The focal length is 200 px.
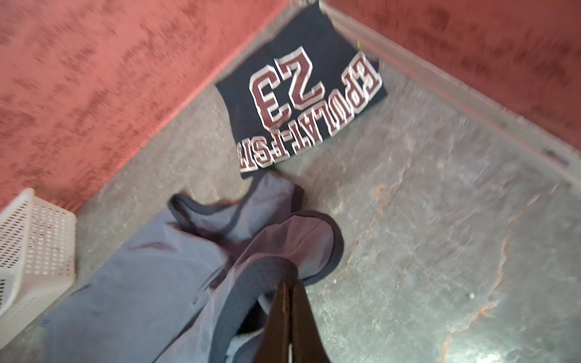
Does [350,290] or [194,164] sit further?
[194,164]

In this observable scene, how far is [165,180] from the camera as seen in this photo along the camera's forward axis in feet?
1.51

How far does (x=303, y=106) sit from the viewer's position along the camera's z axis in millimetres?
332

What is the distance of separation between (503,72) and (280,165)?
1.046 ft

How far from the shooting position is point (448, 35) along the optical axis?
289 mm

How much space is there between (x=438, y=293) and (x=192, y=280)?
0.35 meters

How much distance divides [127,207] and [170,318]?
279 mm

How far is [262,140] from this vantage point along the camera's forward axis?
0.34 m

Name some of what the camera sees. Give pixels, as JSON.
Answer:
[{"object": "dark-trimmed strap", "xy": [336, 250]}]

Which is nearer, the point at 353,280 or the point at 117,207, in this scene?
the point at 353,280

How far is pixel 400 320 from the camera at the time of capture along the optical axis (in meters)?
0.23

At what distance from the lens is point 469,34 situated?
263 mm

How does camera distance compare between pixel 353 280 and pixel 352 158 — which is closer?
pixel 353 280

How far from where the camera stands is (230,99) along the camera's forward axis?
404mm

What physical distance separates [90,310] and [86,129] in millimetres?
364

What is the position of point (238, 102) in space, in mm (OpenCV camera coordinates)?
(-92, -133, 390)

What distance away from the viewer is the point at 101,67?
40.5cm

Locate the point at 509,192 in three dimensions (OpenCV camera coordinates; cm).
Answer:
(24.4, 1.6, 22.3)
